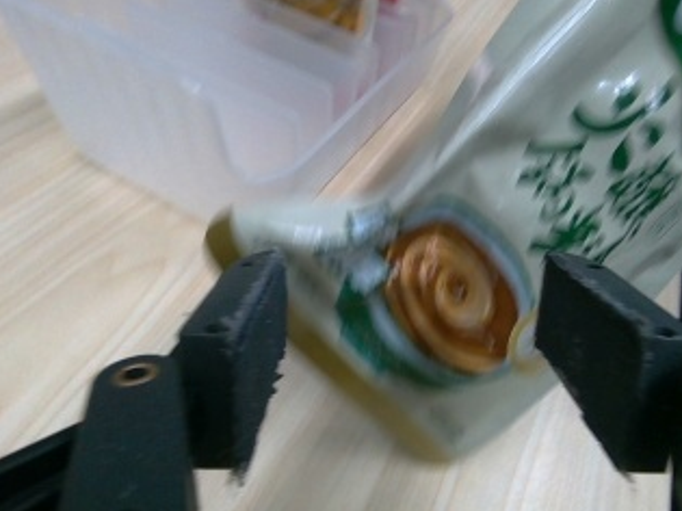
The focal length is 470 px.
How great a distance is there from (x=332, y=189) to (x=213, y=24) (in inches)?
4.31

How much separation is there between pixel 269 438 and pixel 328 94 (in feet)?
0.502

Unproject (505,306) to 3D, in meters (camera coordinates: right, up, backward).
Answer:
(0.051, -0.016, -0.142)

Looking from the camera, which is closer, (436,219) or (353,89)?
(436,219)

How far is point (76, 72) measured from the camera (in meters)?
0.194

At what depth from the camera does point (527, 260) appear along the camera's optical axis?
0.460ft

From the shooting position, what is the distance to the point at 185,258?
22.5 centimetres

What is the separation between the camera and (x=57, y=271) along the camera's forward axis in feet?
0.702

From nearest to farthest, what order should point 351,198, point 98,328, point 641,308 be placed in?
point 641,308 < point 98,328 < point 351,198

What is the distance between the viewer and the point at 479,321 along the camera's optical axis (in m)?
0.143

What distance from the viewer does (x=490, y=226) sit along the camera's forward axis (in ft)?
0.451

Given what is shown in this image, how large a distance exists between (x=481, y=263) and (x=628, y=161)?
0.180 ft

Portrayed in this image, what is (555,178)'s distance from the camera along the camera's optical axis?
13.7 cm

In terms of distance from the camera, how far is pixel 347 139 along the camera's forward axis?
0.248m

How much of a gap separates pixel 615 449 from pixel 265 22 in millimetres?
250

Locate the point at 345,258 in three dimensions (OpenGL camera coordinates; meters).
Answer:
(0.001, -0.001, -0.136)

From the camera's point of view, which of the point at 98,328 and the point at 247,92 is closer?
the point at 98,328

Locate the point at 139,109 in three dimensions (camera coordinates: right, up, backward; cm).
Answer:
(-7.8, 5.7, -18.9)

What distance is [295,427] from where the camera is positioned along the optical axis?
182mm

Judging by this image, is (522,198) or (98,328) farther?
(98,328)

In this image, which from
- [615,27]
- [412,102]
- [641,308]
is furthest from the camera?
[412,102]

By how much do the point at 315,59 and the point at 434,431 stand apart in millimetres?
183

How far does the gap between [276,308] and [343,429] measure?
110mm
